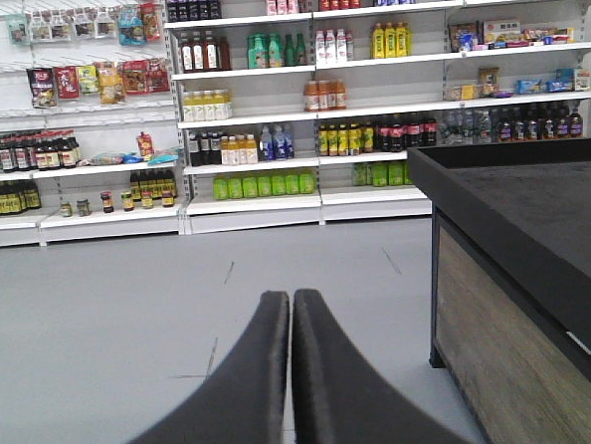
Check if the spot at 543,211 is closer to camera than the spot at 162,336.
yes
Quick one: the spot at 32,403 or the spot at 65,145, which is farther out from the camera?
the spot at 65,145
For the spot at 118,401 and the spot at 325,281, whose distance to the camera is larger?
the spot at 325,281
